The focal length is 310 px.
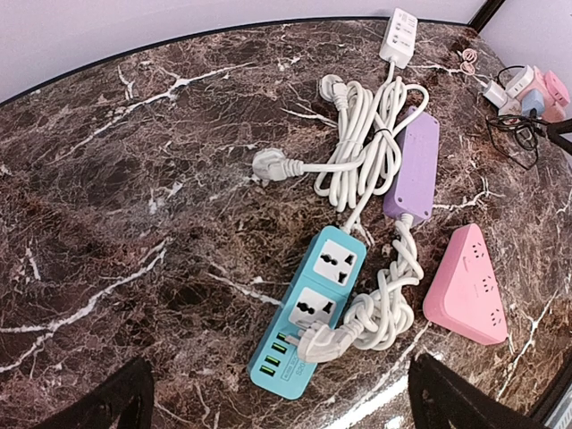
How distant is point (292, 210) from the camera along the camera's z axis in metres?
0.316

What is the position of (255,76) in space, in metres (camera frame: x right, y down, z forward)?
(-0.030, -0.181, 0.371)

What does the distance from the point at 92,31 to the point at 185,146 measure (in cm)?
23.1

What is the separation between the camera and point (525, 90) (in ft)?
1.236

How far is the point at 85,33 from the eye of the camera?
30.9 cm

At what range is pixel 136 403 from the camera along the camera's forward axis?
0.079m

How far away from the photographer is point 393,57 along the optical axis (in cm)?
42.2

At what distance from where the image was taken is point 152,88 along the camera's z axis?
33.9 centimetres

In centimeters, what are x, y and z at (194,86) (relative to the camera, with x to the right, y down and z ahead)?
(-10.5, -16.1, 35.0)

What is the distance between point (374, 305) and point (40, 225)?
34.6 cm

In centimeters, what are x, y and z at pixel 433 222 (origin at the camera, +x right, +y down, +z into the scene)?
(19.1, 0.8, 34.5)

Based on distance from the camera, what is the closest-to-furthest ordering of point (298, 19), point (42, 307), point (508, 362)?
point (42, 307)
point (508, 362)
point (298, 19)

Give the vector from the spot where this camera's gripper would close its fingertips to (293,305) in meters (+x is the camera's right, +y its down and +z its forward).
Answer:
(0.010, 0.022, 0.161)

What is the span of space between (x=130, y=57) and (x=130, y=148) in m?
0.156

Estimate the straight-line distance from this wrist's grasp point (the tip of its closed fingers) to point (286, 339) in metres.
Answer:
0.148

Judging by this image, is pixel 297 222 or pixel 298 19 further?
pixel 298 19

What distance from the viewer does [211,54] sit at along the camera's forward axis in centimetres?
37.3

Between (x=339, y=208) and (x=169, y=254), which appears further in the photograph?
(x=339, y=208)

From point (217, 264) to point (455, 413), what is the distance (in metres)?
0.245

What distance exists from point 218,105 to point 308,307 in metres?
0.247

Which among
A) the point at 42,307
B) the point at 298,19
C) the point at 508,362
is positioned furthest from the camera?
the point at 298,19

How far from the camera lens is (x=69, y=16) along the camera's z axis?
27.2 cm

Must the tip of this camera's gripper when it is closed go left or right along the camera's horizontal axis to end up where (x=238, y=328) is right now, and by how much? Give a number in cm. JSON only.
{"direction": "left", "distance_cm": 3.9}

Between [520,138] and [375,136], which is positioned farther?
[520,138]

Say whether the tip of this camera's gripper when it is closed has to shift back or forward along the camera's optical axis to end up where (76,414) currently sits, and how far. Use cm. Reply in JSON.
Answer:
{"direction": "back", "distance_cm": 3.9}

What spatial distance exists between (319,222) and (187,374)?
0.199 metres

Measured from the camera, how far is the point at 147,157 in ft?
1.009
